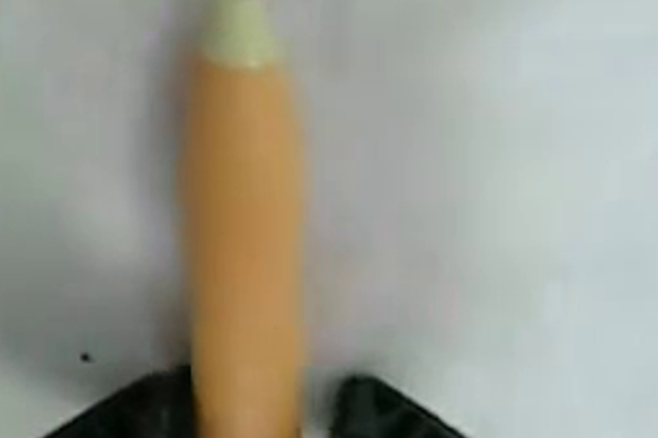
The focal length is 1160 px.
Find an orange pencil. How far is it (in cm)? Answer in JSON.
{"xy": [246, 217], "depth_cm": 11.7}
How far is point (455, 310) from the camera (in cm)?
12.3
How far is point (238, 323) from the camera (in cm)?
12.2
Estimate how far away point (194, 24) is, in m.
0.111
